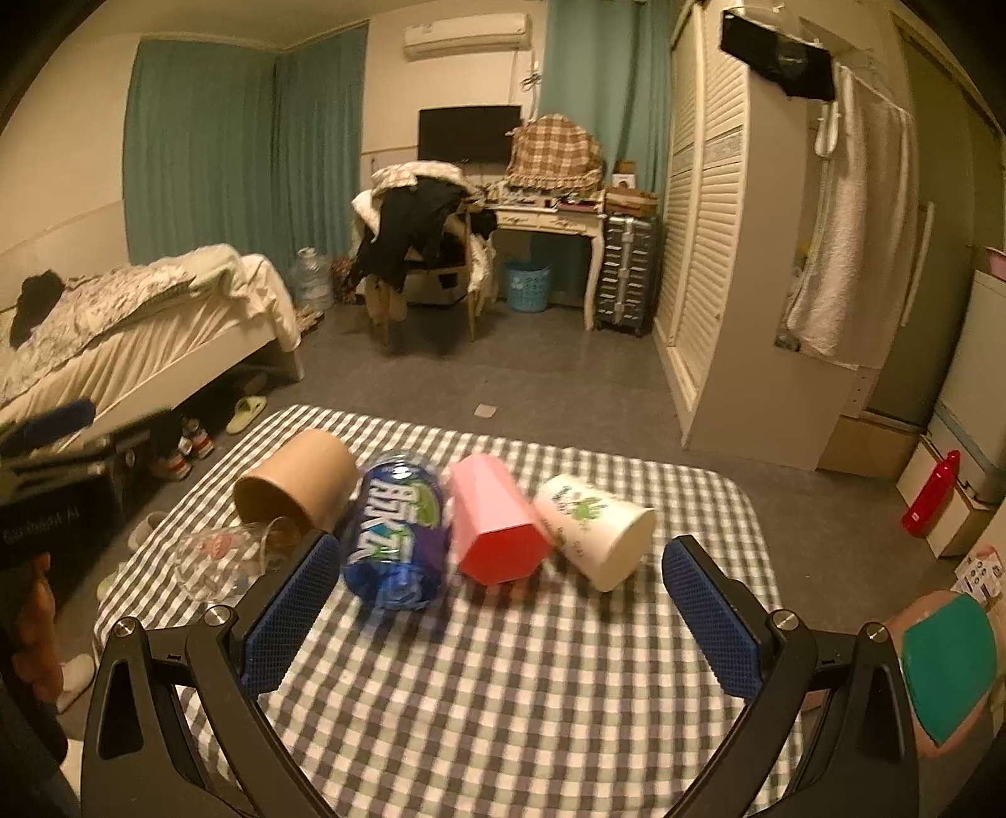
[INFO] range to the blue cup @ (397,535): 229 millimeters
[INFO] the white paper cup @ (595,525) measured width: 55 millimeters
[INFO] range the brown paper cup @ (296,481) to the desk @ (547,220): 2127 millimeters
[INFO] required jaw opening for the pink cup @ (494,528): 60 millimeters
[INFO] farther from viewpoint the white paper cup @ (595,525) vs the desk: the desk
[INFO] measured distance the white paper cup @ (595,525) to the wardrobe @ (711,252): 1484 millimeters
[INFO] distance the pink cup @ (494,528) to the checkered tablecloth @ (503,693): 110 millimeters
